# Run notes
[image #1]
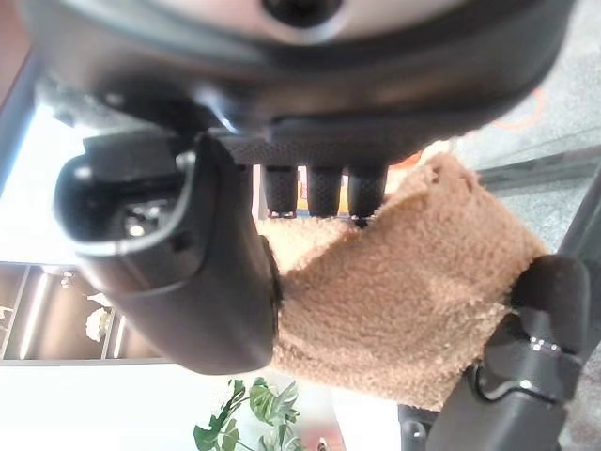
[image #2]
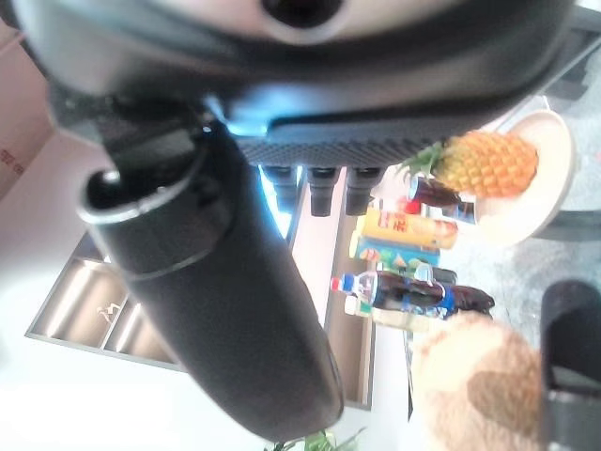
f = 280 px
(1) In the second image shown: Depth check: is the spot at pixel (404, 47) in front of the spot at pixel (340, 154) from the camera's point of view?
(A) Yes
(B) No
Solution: (A)
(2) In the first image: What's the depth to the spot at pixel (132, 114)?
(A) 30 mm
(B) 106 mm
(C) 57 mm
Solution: (C)
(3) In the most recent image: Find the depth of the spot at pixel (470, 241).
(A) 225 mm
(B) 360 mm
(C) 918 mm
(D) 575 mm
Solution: (D)
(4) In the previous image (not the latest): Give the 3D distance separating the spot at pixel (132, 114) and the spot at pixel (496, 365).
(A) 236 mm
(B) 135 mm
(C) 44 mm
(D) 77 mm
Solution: (B)
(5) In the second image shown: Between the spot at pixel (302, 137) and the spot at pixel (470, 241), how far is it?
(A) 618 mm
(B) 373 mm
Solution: (A)
